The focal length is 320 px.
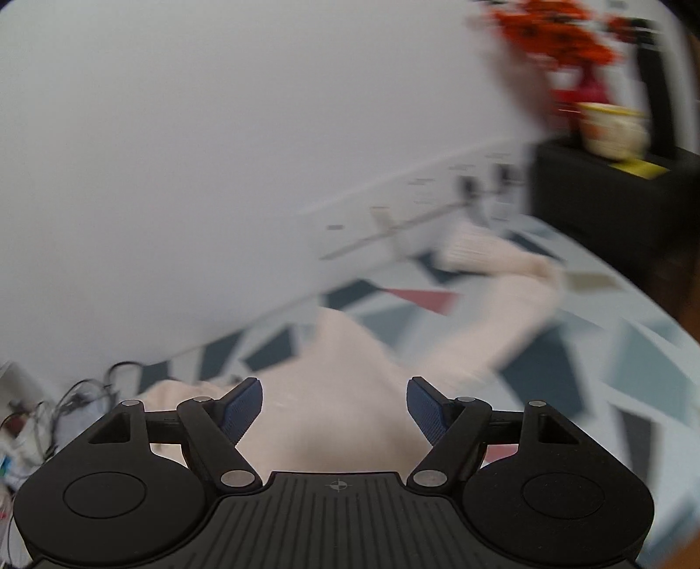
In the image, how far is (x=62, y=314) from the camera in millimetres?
549

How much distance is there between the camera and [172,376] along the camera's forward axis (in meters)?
0.588

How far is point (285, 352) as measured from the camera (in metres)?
0.524

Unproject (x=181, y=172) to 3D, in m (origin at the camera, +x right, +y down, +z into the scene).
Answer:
(-0.264, -0.226, 0.481)

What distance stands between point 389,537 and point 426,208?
0.589 m

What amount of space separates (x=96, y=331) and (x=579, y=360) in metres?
0.870

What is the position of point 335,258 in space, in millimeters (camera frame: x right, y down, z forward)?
(0, -89, 611)

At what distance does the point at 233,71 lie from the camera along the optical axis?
0.395 m

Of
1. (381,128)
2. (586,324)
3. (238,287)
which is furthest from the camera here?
(238,287)

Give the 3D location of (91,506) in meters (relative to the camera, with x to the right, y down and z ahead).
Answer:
(-0.045, 0.037, 0.038)

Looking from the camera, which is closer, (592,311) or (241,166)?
(592,311)

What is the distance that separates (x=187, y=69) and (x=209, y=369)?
52.3 centimetres

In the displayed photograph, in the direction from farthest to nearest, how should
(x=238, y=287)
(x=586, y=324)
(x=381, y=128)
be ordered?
(x=238, y=287), (x=381, y=128), (x=586, y=324)

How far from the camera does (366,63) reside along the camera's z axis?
16.32 inches

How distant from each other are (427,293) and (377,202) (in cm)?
19.2

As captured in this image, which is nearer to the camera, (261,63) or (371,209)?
(261,63)

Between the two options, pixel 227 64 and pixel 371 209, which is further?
pixel 371 209

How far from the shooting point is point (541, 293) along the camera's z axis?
36.7 centimetres

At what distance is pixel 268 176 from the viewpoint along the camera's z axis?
1.700 feet

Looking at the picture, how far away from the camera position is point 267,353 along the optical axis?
539 mm

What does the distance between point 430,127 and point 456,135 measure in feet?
0.168

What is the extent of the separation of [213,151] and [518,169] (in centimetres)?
55.4

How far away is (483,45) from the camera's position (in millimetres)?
388
